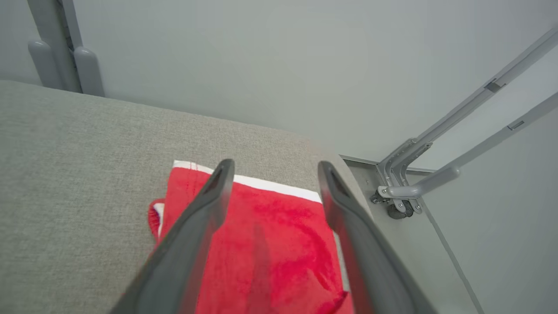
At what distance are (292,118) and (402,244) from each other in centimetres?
61.9

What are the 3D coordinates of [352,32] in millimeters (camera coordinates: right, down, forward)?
(161, -264, 453)

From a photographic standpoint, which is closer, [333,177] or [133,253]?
[333,177]

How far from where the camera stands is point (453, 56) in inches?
20.91

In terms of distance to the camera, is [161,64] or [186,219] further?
[161,64]

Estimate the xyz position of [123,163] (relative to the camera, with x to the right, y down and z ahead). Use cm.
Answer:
(-13.1, 0.8, 17.7)

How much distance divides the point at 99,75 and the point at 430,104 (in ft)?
2.969

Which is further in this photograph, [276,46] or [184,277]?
[276,46]

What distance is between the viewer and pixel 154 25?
39.6 cm

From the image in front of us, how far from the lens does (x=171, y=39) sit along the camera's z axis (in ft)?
1.375

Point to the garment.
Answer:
(270, 244)

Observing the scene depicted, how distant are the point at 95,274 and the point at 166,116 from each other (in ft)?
0.528

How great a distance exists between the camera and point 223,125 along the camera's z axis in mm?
258

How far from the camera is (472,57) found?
1.768ft

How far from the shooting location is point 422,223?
2.824 feet

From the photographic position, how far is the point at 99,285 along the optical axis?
123 millimetres

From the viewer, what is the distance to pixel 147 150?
19.4 centimetres

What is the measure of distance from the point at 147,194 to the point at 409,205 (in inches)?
37.26
